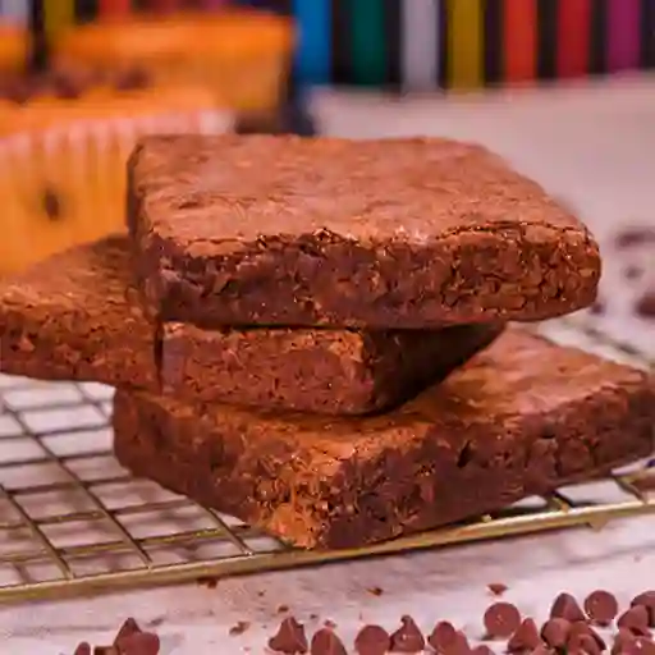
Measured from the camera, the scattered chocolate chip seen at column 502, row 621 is 345 mm away.
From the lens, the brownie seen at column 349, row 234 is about 351 mm away.
